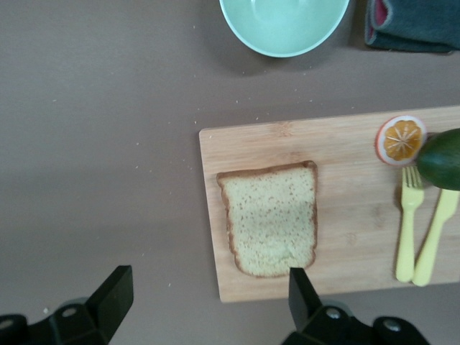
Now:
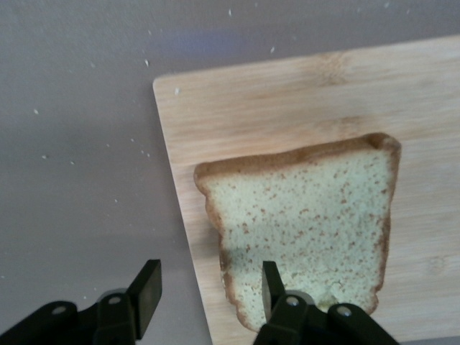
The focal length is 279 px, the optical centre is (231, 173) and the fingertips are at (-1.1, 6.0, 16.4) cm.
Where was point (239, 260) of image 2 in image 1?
[237, 225]
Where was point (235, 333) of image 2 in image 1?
[233, 281]
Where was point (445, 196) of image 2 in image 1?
[350, 196]
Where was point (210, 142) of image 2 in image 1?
[224, 162]
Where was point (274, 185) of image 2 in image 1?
[256, 183]
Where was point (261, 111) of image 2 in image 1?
[250, 148]
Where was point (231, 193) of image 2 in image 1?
[234, 187]
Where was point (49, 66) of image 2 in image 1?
[148, 122]
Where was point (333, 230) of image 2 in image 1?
[287, 209]
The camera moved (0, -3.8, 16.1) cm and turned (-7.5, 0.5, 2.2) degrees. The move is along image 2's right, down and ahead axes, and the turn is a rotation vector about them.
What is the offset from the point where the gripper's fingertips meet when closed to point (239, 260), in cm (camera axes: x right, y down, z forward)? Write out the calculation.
Match in image 1: (237, 225)
Lens distortion: small
With the camera's turn undone = (237, 225) rotated by (7.5, -0.5, -2.2) degrees = (236, 188)
Disparity in y = 188 − 260 = -72 px
Pixels from centre = 188 − 173 = 15 px
Depth = (focal length × move down − pixels from centre × move ahead) / disparity = (279 × (-3.8) − 15 × 16.1) / (-72) = (-1060.2 − 241.5) / (-72) = -1301.7 / (-72) = 18.1 cm
Right of the camera = (x − centre x) × depth / focal length = (239 − 231) × 18.1 / 279 = 0.5 cm
Down from the camera = (y − centre y) × depth / focal length = (260 − 173) × 18.1 / 279 = 5.6 cm
From the fingertips = (right, down, depth) − fingertips = (0.5, 5.6, 18.1) − (-1.1, 6.0, 16.4) = (1.6, -0.4, 1.7) cm
Between the fingers? no
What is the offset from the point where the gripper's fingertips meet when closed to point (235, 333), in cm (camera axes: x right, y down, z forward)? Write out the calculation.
Match in image 1: (233, 281)
Lens distortion: small
With the camera's turn undone = (233, 281) rotated by (7.5, -0.5, -2.2) degrees = (234, 241)
Disparity in y = 241 − 333 = -92 px
Pixels from centre = 241 − 173 = 68 px
Depth = (focal length × move down − pixels from centre × move ahead) / disparity = (279 × (-3.8) − 68 × 16.1) / (-92) = (-1060.2 − 1094.8) / (-92) = -2155 / (-92) = 23.4 cm
Right of the camera ≈ 0.3 cm
Down from the camera ≈ 13.6 cm
From the fingertips = (right, down, depth) − fingertips = (0.3, 13.6, 23.4) − (-1.1, 6.0, 16.4) = (1.4, 7.6, 7.0) cm
Between the fingers? no
